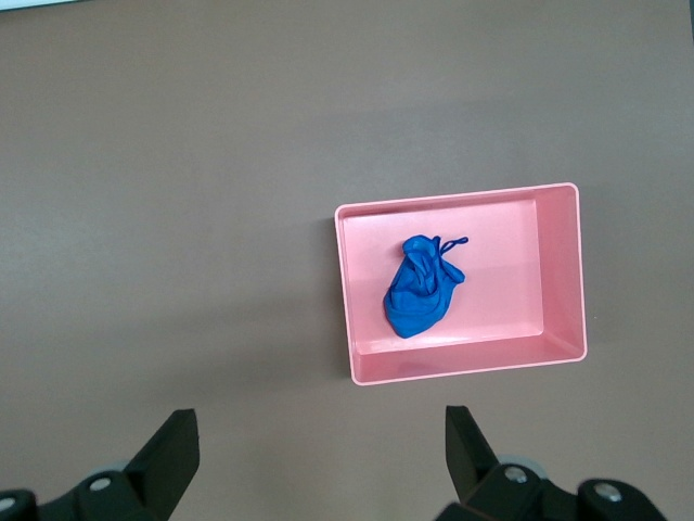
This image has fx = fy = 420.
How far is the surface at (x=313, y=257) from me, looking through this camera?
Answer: 25 inches
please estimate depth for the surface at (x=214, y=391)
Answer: 26 inches
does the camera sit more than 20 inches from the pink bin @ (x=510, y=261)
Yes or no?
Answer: yes
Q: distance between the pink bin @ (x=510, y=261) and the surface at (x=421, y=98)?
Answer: 11 inches
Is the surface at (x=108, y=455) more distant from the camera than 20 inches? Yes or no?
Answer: yes
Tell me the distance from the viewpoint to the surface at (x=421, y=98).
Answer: 24 inches
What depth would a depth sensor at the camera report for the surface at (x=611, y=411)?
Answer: 26 inches
